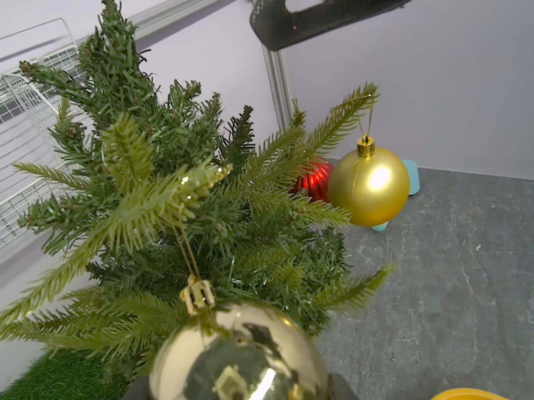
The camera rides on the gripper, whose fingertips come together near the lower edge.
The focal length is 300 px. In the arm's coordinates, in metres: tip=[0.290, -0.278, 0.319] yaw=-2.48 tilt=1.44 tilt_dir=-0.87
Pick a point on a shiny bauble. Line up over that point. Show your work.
Shiny bauble: pixel (237, 372)
Where the gripper would land: (232, 394)
Error right in the image ≈ 0.009 m
Error up in the image ≈ -0.010 m, ignoring height (the point only appears above the landing spot because of the viewpoint)
Image right, in the arm's axes = (cos(yaw), sin(yaw)) = (cos(-2.48), sin(-2.48)) = (-0.789, -0.614)
Image up, in the arm's axes = (-sin(yaw), cos(yaw)) = (0.614, -0.789)
Move = error right × image right + error up × image up = 0.009 × (-0.789, -0.614) + (-0.010) × (0.614, -0.789) = (-0.013, 0.002) m
New position = tip + move = (0.290, -0.278) + (-0.013, 0.002) = (0.277, -0.276) m
Length of the move = √((-0.013)² + 0.002²) = 0.013 m
Already lined up (within 0.02 m)? 0.013 < 0.02, so yes
